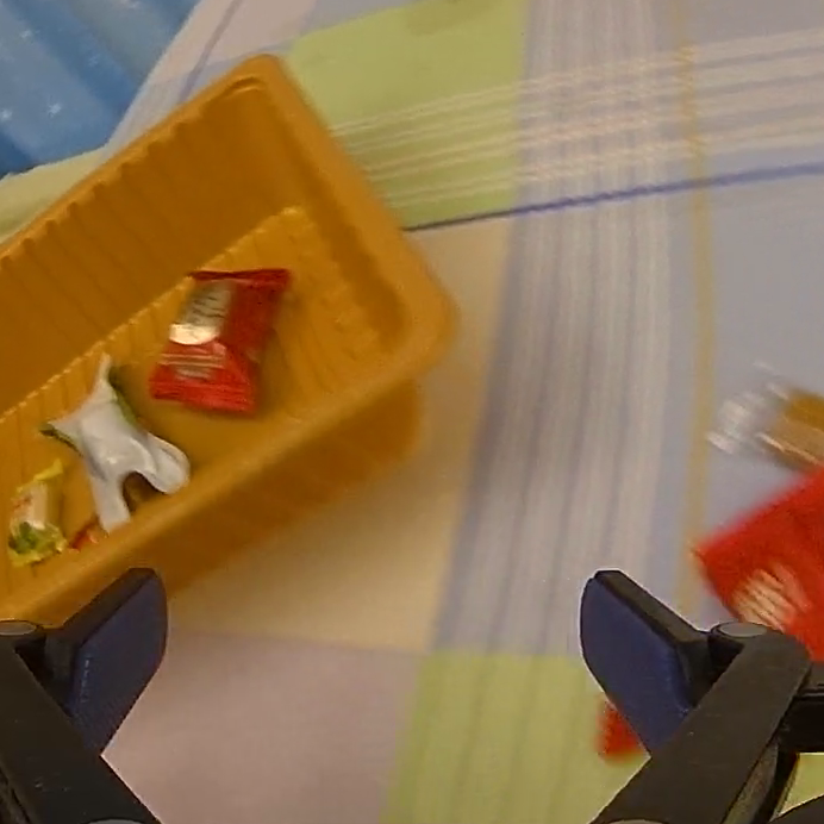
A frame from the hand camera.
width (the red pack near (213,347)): 3.8 centimeters
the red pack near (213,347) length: 5.6 centimeters
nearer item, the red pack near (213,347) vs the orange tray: the red pack
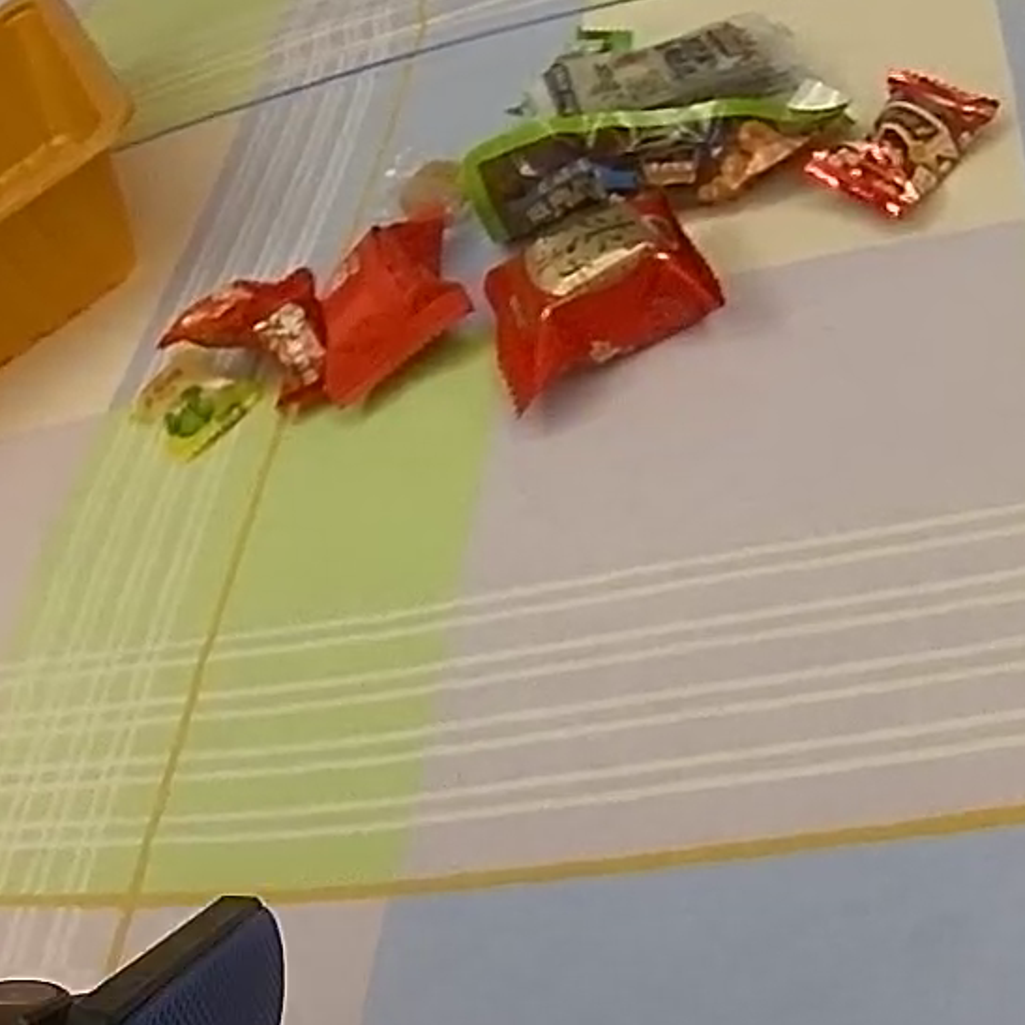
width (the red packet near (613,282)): 3.8 centimeters
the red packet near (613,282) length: 5.7 centimeters
